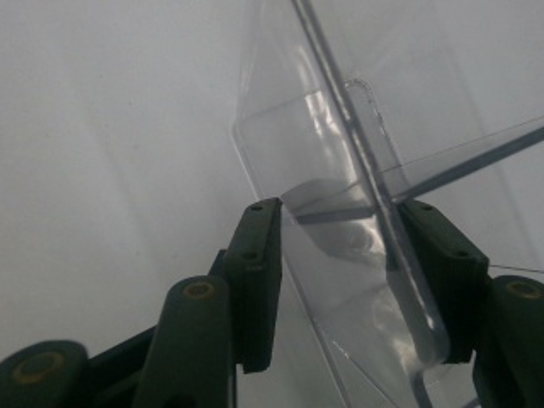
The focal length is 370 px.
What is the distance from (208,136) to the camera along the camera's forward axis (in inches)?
5.63

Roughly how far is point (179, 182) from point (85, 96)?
45 mm

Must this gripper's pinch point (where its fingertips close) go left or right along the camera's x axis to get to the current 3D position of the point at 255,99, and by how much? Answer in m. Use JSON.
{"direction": "left", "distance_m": 0.023}

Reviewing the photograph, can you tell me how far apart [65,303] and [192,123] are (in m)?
0.08

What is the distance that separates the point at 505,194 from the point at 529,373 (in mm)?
137

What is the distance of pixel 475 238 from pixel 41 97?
18.0cm

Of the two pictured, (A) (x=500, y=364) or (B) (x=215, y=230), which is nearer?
(A) (x=500, y=364)

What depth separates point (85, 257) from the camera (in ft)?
0.44

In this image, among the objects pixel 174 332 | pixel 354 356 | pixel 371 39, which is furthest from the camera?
pixel 371 39

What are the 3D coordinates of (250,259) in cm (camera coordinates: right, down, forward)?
(-0.4, 1.1, 7.2)

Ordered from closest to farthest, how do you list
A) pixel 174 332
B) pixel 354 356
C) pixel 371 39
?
pixel 174 332 < pixel 354 356 < pixel 371 39

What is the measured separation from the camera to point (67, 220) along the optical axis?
0.13 m

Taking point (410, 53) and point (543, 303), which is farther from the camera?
point (410, 53)

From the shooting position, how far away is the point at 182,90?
0.468 ft

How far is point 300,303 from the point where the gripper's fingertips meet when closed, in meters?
0.05

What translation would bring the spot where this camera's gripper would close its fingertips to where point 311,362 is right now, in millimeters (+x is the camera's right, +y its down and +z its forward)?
(-1, 56, 32)

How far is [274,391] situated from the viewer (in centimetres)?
14.0

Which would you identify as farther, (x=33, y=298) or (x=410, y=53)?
(x=410, y=53)

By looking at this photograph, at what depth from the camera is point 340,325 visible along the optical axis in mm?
119

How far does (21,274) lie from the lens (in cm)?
13.0

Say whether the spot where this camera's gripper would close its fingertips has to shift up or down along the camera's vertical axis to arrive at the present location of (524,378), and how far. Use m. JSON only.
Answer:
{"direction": "down", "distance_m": 0.018}

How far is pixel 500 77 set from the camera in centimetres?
16.6

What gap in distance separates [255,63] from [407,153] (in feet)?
0.24

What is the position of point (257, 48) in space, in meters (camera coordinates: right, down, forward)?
(-0.005, -0.061, 0.146)

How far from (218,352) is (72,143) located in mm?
112

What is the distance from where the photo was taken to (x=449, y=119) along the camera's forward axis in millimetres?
160

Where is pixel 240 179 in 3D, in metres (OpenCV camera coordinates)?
(-0.012, -0.009, 0.144)
